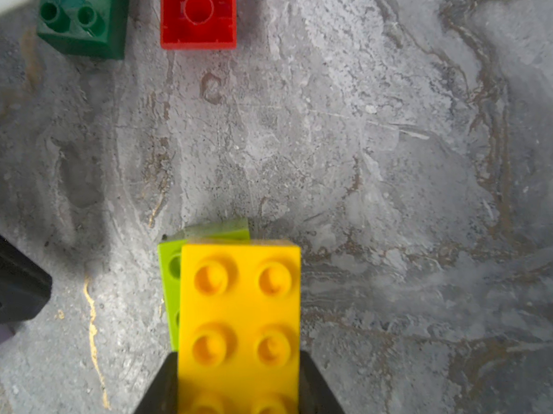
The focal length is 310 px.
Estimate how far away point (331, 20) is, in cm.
15.4
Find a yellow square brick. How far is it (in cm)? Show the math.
Pixel: (240, 282)
Endpoints: (178, 358), (298, 360)
Apparent span = √((298 - 178)² + (360 - 358)²) = 120 px
True span ≈ 3.1 cm
Distance from the camera = focal length · true span / apparent span = 310 · 3.1 / 120 = 8.0 cm
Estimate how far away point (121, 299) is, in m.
0.153
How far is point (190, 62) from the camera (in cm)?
15.3
